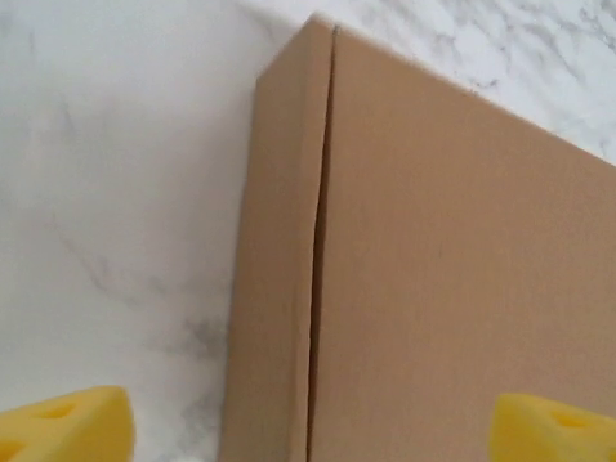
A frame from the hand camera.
| the paper box near (464, 326) depth | 7.3 inches |
| pixel (67, 178) distance from viewpoint | 6.7 inches |
| pixel (530, 205) camera depth | 8.7 inches |
